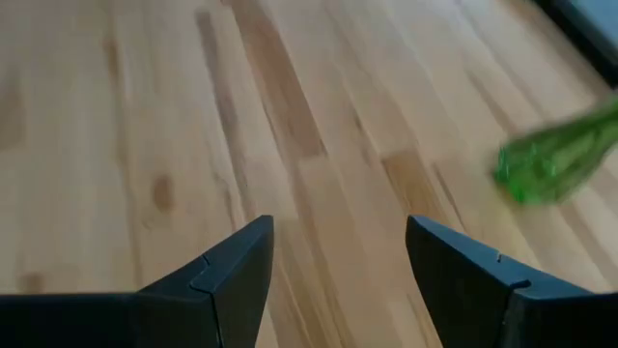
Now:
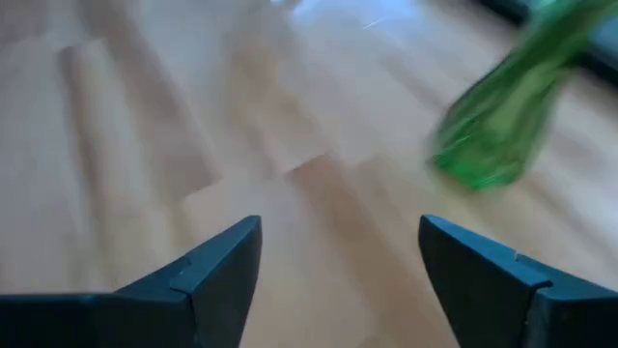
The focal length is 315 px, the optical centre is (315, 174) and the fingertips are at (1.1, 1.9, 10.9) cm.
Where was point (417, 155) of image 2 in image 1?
[482, 166]
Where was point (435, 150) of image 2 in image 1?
[498, 165]
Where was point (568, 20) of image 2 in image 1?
out of view
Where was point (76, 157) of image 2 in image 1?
[215, 111]
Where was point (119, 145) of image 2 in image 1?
[248, 109]
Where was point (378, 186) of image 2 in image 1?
[444, 187]
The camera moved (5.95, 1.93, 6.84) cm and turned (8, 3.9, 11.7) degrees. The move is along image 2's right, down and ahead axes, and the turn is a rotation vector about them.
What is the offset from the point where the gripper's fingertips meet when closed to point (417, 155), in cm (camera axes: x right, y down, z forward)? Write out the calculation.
In image 1: (482, 166)
Lens distortion: small
Without the rotation = (482, 166) rotated by (-8, -3.9, -11.7) degrees = (455, 179)
Shift in x = 455 - 417 = 38 px
Pixels from centre = 455 - 315 = 140 px
Depth = (focal length * move right - pixels from centre * move ahead) / shift = (315 * 5.95 - 140 * 6.84) / 38 = (1874.25 - 957.6) / 38 = 916.65 / 38 = 24.1 cm
Right of the camera = (x - centre x) * depth / focal length = (417 - 315) * 24.1 / 315 = 7.8 cm
Down from the camera = (y - centre y) * depth / focal length = (155 - 174) * 24.1 / 315 = -1.5 cm
Offset = (right, down, depth) - fingertips = (7.8, -1.5, 24.1) - (1.1, 1.9, 10.9) = (6.7, -3.4, 13.2) cm
Between the fingers? no
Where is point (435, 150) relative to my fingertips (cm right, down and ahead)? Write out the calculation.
In image 1: (498, 165)
Lens distortion: small
Without the rotation = (498, 165) rotated by (-8, -3.9, -11.7) degrees = (469, 175)
Shift in x = 469 - 435 = 34 px
Pixels from centre = 469 - 315 = 154 px
Depth = (focal length * move right - pixels from centre * move ahead) / shift = (315 * 5.95 - 154 * 6.84) / 34 = (1874.25 - 1053.36) / 34 = 820.89 / 34 = 24.1 cm
Right of the camera = (x - centre x) * depth / focal length = (435 - 315) * 24.1 / 315 = 9.2 cm
Down from the camera = (y - centre y) * depth / focal length = (150 - 174) * 24.1 / 315 = -1.8 cm
Offset = (right, down, depth) - fingertips = (9.2, -1.8, 24.1) - (1.1, 1.9, 10.9) = (8.1, -3.7, 13.2) cm
Between the fingers? no
